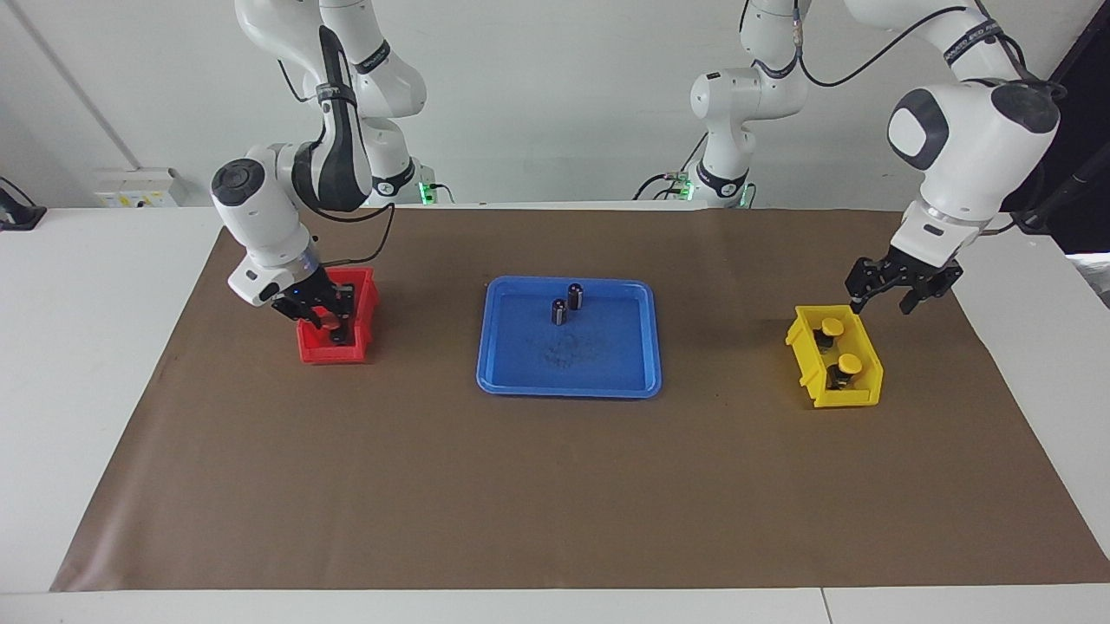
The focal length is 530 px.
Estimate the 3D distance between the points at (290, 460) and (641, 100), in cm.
145.4
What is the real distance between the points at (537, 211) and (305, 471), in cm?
71.7
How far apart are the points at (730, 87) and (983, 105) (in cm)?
58.2
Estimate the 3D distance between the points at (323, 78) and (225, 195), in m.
0.22
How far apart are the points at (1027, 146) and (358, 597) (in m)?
1.00
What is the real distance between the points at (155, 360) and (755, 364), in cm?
112.3
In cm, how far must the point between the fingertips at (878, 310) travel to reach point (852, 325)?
17.0
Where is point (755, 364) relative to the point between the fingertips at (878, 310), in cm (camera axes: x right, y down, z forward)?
-12.7, 10.1, 17.2
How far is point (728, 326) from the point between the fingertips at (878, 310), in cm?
27.8
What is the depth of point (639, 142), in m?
1.86
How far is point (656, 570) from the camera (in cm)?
79.5
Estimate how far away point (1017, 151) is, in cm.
56.8
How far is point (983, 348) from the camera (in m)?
1.04
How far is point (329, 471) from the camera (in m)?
0.88
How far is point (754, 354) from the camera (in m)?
1.02
